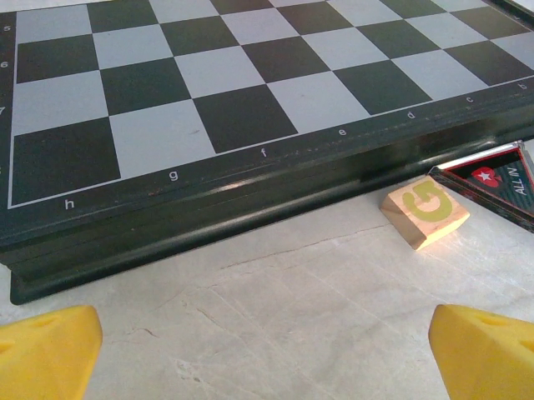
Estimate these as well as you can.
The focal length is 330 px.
In the camera view, is neither 'the gripper is right of the small wooden letter block seen at column 421, row 210' nor 'the small wooden letter block seen at column 421, row 210 is left of the gripper' false? -> no
To close the sideways distance to the small wooden letter block seen at column 421, row 210, should the arm shift right or left as seen by the wrist camera? -> right
